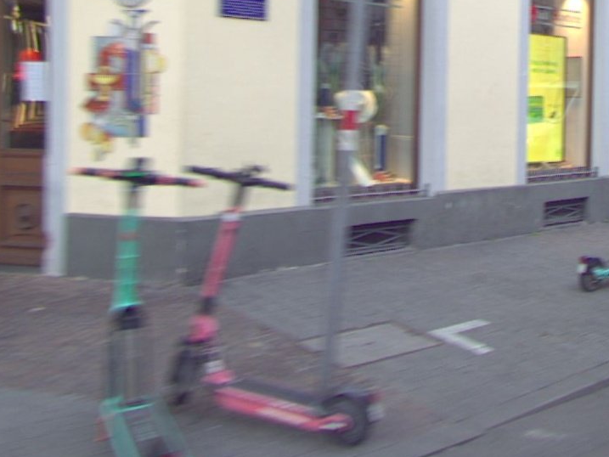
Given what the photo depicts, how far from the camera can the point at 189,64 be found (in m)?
6.40

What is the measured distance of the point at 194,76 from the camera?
644 cm

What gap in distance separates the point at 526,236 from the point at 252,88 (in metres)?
3.42

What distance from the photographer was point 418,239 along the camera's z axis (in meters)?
7.92

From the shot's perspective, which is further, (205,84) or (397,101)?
(397,101)

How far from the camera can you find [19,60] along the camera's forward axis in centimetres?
807

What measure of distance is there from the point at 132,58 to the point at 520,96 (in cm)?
417

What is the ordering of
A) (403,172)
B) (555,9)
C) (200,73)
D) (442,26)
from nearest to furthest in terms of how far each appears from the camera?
1. (200,73)
2. (442,26)
3. (403,172)
4. (555,9)

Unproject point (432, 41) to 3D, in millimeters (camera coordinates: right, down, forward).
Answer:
(1226, -1709, 7861)

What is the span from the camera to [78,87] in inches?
263

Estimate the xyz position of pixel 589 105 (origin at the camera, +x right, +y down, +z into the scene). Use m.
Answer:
(3.41, -1.39, 9.67)

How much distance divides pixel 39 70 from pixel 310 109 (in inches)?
99.3

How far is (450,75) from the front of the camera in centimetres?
799

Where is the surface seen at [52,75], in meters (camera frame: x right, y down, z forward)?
(-1.91, -1.14, 6.73)

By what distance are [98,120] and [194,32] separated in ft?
3.21

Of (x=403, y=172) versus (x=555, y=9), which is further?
(x=555, y=9)

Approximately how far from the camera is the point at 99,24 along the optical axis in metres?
6.55

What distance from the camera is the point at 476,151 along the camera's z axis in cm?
832

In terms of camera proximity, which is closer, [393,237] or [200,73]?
[200,73]

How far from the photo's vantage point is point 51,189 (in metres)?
6.86

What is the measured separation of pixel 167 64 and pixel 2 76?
1.60m

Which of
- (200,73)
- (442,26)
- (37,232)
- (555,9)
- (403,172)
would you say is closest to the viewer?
(200,73)

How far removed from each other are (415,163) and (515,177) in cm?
125
